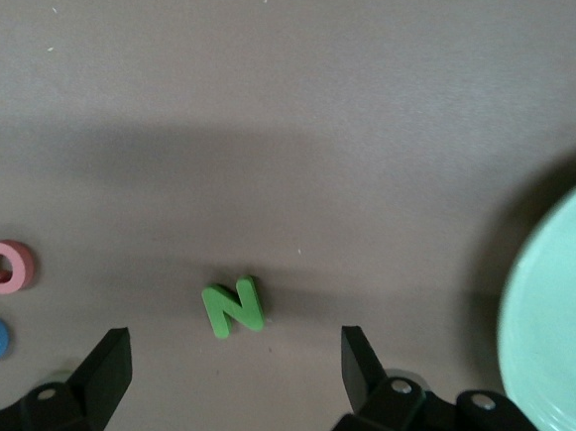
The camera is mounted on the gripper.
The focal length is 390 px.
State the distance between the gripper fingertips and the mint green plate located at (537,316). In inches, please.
6.4
